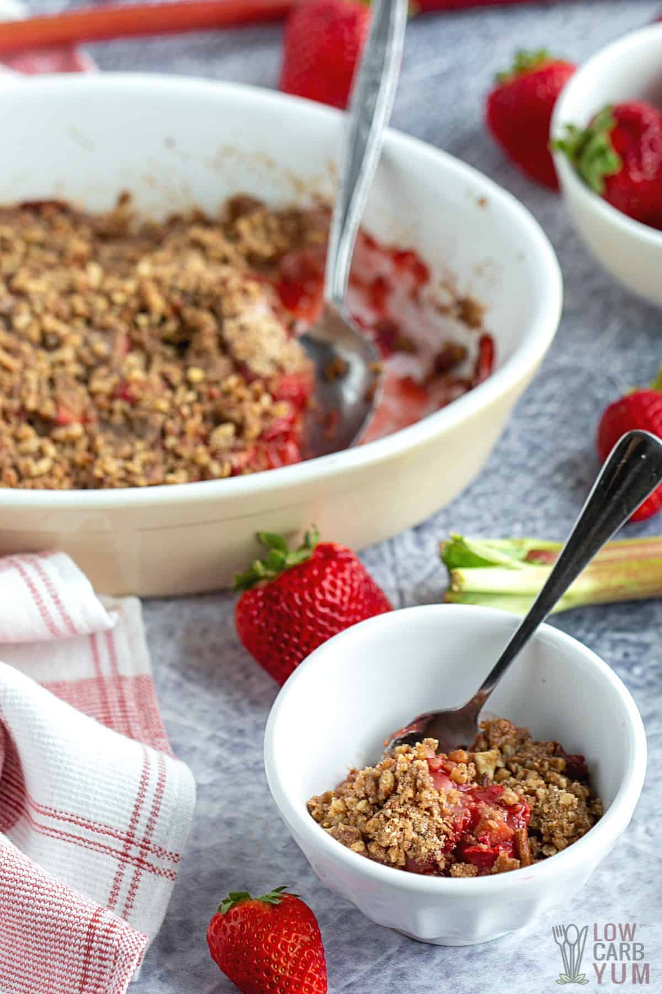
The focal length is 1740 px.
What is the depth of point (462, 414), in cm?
59.3
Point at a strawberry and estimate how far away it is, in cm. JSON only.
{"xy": [302, 601], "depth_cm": 57.6}
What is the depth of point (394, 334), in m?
0.737
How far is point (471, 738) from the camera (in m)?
0.539
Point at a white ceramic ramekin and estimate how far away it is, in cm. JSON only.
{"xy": [416, 685], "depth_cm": 55.2}
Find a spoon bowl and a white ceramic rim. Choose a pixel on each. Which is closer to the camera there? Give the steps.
Spoon bowl: pixel (340, 384), depth: about 68.4 cm
White ceramic rim: pixel (494, 882), depth: about 46.8 cm
Comparison: 46.8 < 68.4
Answer: white ceramic rim
